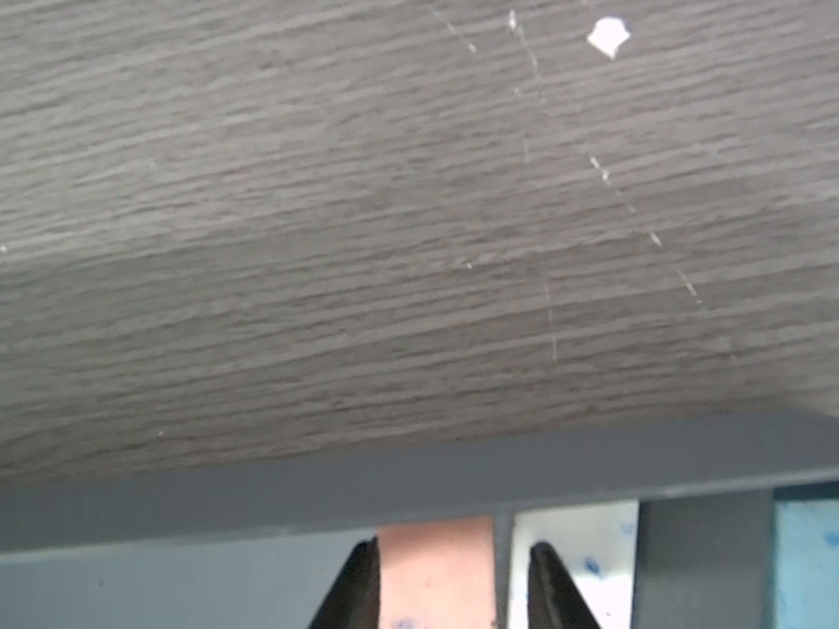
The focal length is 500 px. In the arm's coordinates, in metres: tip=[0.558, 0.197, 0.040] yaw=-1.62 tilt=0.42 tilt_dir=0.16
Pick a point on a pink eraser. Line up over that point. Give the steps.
Pink eraser: at (438, 607)
Spot straight below the gripper: (473, 547)
Gap right in the picture ≈ -0.007 m
Gap up in the picture ≈ -0.013 m
Picture right, in the arm's axes = (cos(yaw), sin(yaw)) = (cos(-1.62), sin(-1.62)) = (-0.049, -0.999)
Picture up, in the arm's axes = (-sin(yaw), cos(yaw)) = (0.999, -0.049)
Move = gap right · picture right + gap up · picture up = -0.007 · (-0.049, -0.999) + (-0.013) · (0.999, -0.049) = (-0.013, 0.008) m
New position = tip + move = (0.558, 0.197) + (-0.013, 0.008) = (0.545, 0.205) m
Length of the move = √((-0.013)² + 0.008²) = 0.015 m
Lined up to begin with (within 0.02 m)? 0.015 < 0.02, so yes
